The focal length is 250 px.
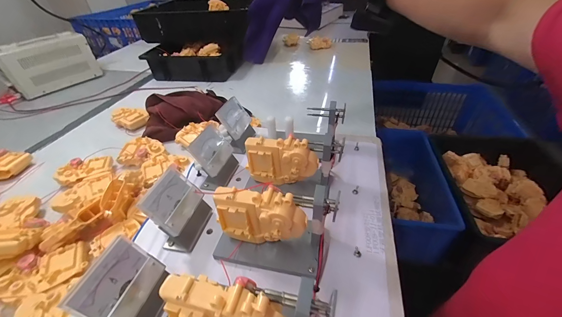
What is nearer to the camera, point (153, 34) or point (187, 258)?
point (187, 258)

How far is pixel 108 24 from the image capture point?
1.532 metres

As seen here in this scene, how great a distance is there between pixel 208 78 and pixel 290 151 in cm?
67.9

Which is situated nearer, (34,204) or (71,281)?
(71,281)

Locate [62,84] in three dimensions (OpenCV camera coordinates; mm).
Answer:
(-771, -261, 879)

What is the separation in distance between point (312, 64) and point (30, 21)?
5.288 ft

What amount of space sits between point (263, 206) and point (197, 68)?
2.495 ft

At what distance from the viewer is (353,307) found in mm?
247

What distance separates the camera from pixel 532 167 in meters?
1.028

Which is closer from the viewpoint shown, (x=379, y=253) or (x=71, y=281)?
(x=379, y=253)

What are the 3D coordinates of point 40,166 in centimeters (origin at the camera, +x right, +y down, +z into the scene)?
(-53.4, 1.7, 55.4)

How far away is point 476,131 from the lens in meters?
1.606

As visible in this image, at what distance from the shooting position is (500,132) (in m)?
1.548

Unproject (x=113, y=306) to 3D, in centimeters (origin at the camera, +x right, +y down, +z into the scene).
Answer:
(-14.2, 12.5, 21.1)

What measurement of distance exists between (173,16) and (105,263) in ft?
3.017

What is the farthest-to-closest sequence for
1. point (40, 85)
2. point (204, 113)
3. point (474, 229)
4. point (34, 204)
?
point (40, 85)
point (474, 229)
point (204, 113)
point (34, 204)

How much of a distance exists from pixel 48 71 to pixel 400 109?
1875 mm

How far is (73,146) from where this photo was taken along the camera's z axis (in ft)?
2.042

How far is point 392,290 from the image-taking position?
0.255 meters

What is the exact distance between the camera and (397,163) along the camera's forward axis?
45.75 inches

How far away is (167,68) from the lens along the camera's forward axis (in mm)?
890

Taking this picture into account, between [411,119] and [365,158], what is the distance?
1.590 metres

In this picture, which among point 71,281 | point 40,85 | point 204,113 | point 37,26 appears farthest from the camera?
point 37,26
